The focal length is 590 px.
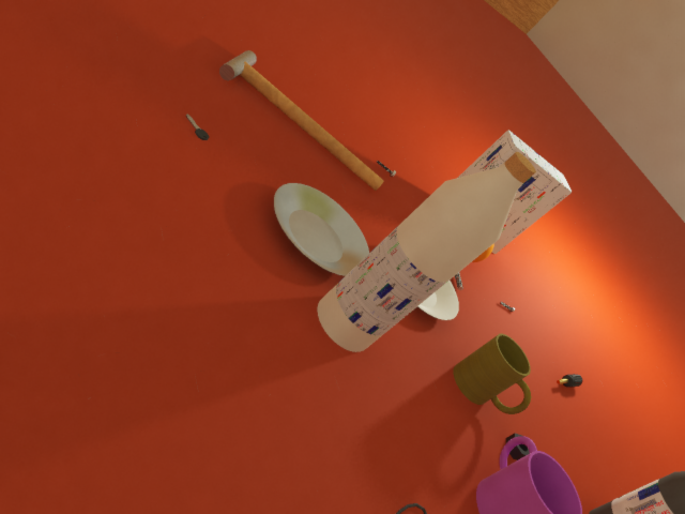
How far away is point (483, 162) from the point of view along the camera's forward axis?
46.35 inches

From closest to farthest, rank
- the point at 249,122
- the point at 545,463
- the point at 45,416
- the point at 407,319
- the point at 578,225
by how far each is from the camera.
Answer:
the point at 45,416 → the point at 545,463 → the point at 407,319 → the point at 249,122 → the point at 578,225

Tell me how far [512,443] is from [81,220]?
588 mm

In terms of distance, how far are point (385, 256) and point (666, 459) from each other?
0.869 m

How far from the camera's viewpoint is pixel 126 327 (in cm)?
56.0

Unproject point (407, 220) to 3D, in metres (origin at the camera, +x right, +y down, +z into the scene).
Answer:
(0.075, -0.043, 0.681)

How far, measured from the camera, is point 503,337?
86.4 cm

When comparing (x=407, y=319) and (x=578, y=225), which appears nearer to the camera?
(x=407, y=319)

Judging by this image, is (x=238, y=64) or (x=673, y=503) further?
(x=238, y=64)

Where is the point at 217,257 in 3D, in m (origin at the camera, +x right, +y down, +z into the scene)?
(-0.148, 0.001, 0.703)

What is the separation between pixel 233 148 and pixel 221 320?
0.330 m

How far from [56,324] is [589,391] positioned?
983 millimetres

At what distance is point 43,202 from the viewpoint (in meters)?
0.589

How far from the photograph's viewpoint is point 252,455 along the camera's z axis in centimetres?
55.9

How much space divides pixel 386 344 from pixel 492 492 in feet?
0.742

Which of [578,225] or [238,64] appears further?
[578,225]

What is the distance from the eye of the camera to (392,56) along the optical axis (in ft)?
5.741

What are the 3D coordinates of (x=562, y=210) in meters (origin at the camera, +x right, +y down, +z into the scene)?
(0.704, -0.149, 1.893)

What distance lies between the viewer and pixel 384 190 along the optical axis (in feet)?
3.690

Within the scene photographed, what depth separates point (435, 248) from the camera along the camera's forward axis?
2.123 feet

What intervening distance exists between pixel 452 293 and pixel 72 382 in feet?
2.128

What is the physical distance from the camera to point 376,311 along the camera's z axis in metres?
0.705

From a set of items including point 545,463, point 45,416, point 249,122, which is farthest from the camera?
point 249,122
